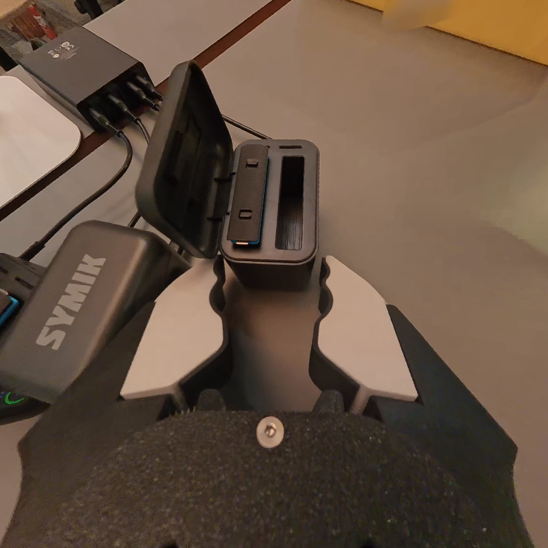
Input: Do you think the open black charger at pixel (269, 207) or the surface at (373, 15) is closer to the camera?
Output: the open black charger at pixel (269, 207)
Input: The black power hub at pixel (86, 77) further away than the closed grey case at pixel (86, 302)? Answer yes or no.
Output: yes
Input: Need depth of the surface at (3, 488) from the camera. In centimeters, please.
Output: 12.3 cm
Input: depth of the surface at (391, 126)
In centimeters, please.
Output: 19.2 cm
